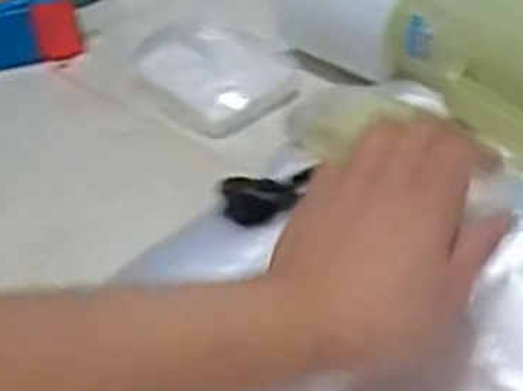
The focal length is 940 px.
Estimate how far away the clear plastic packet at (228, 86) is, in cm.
76.3
